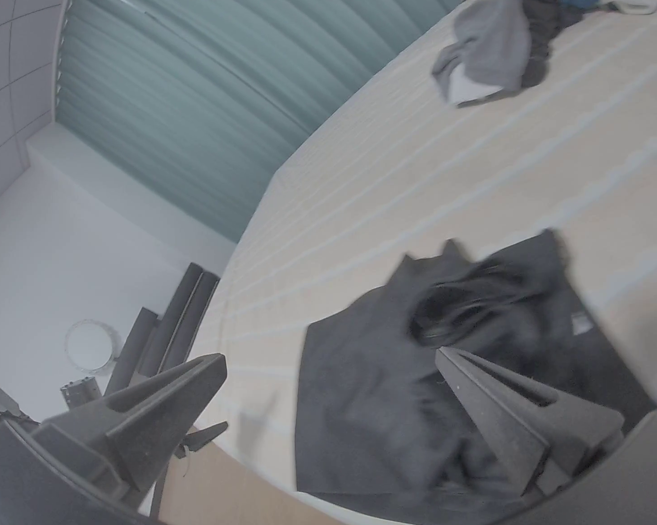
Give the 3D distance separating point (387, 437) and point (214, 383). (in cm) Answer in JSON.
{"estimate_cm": 15.0}
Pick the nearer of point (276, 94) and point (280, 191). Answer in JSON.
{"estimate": "point (280, 191)"}
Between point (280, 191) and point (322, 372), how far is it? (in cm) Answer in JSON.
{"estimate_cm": 92.5}
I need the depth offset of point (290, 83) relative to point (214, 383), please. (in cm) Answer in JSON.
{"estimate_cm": 113.4}
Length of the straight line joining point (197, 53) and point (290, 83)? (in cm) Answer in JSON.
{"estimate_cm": 69.4}
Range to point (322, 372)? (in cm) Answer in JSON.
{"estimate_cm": 25.3}
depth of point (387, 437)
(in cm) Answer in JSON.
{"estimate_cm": 16.0}
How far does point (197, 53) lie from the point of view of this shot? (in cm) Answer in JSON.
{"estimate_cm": 105.1}
